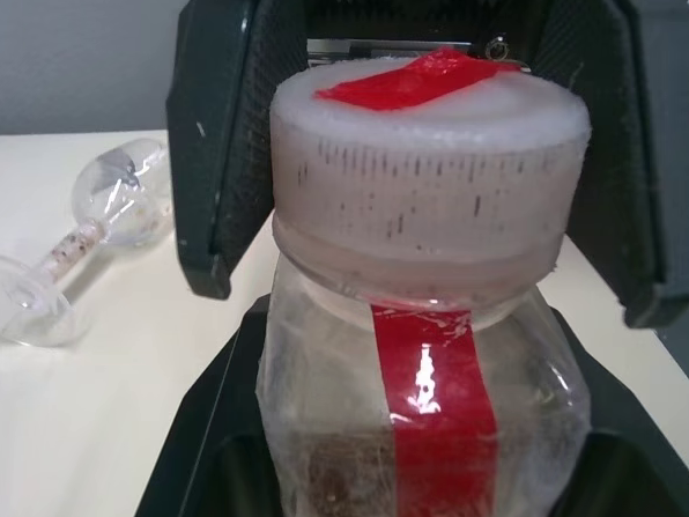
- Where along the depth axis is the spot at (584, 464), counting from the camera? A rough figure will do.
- 6 centimeters
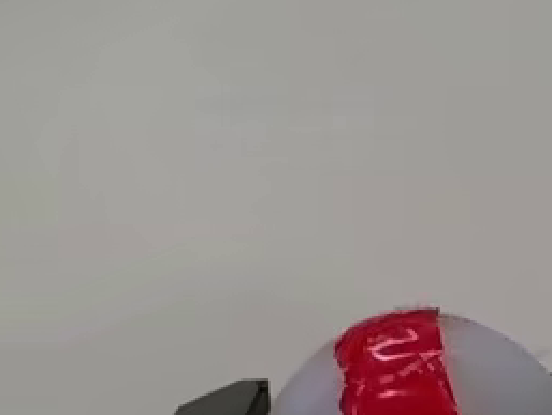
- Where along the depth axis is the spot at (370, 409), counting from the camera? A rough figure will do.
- 7 centimeters
